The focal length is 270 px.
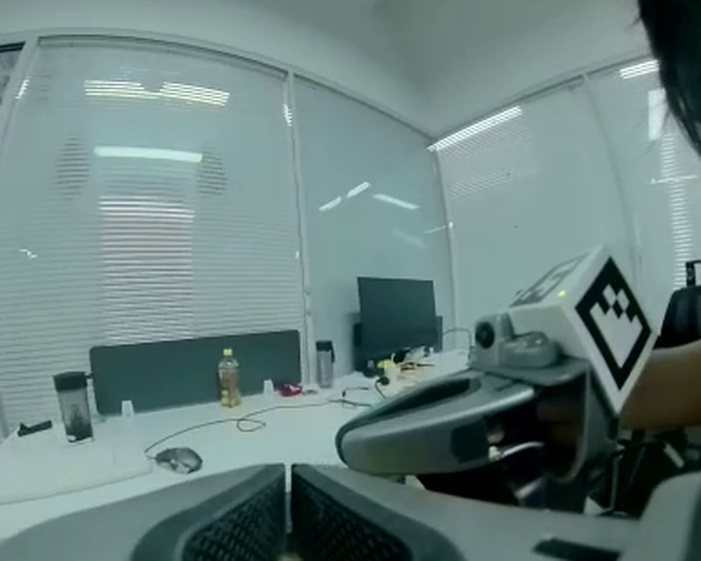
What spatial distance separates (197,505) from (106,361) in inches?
38.21

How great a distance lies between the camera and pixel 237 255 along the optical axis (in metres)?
1.054

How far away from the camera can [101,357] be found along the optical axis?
632mm

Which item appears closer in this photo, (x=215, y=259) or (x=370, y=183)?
(x=215, y=259)

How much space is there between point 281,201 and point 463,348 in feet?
5.176

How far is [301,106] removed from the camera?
4.578 feet

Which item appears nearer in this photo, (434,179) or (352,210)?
(352,210)

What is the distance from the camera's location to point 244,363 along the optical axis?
96.9cm

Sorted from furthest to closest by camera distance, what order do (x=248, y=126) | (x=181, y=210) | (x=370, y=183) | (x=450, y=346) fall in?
(x=450, y=346) → (x=370, y=183) → (x=248, y=126) → (x=181, y=210)

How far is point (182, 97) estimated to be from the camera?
0.992 metres

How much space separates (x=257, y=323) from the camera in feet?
3.496

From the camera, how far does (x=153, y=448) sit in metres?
0.485

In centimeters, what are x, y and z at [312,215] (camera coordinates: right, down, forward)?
(-17.6, -31.4, 132.3)

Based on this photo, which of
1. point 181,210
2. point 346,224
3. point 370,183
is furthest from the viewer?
point 370,183

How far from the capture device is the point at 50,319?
22.05 inches

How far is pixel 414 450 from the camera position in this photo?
12.2cm

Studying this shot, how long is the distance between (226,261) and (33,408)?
910mm

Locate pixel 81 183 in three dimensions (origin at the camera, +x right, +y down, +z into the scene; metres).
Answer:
(-0.935, -0.406, 0.689)

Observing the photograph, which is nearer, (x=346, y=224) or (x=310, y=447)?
(x=310, y=447)

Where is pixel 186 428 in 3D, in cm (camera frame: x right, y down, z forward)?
(-46.2, 42.8, 62.3)

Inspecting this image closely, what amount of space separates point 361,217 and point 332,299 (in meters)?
0.510

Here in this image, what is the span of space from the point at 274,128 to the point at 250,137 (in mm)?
153

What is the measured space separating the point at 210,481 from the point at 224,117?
4.673 feet
